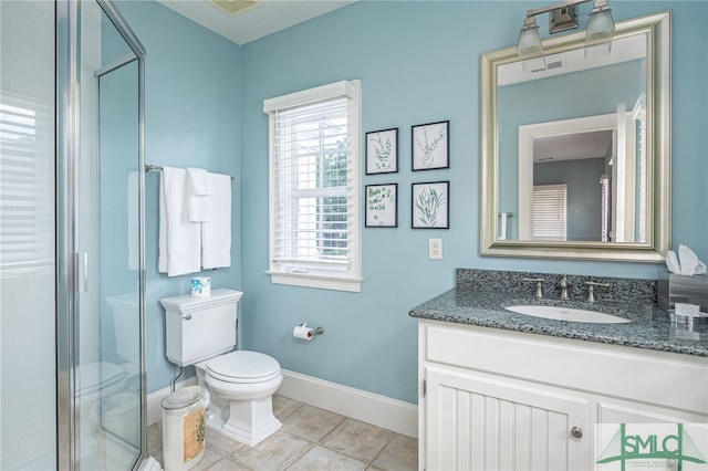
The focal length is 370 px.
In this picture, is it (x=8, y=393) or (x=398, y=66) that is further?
(x=398, y=66)

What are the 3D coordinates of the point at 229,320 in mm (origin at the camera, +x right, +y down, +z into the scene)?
(-827, 562, 2488)

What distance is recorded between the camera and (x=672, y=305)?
1.41 meters

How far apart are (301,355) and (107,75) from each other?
1924mm

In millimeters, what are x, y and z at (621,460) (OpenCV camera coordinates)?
(834, 703, 1170)

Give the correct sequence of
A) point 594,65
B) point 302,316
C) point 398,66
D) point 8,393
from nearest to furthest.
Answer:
point 8,393 → point 594,65 → point 398,66 → point 302,316

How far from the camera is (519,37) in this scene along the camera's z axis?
1.83 m

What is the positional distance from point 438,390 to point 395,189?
1138 mm

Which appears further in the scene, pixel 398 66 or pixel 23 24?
pixel 398 66

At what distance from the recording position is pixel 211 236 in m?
2.49

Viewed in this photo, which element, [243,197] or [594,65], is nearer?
[594,65]

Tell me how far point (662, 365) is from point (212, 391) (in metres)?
1.99

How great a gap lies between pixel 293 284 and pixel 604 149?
194 cm

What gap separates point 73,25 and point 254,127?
150 cm

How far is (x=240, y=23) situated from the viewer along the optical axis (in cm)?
255

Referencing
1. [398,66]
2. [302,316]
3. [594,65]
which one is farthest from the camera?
[302,316]

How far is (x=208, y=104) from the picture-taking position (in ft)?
8.60

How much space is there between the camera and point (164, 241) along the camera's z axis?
90.2 inches

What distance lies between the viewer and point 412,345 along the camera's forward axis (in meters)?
2.14

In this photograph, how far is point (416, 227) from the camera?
2.12m

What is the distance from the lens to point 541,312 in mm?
1624

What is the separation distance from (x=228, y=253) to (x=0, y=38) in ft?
5.10

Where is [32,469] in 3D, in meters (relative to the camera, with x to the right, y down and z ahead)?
(-1.18, 0.86, 1.38)
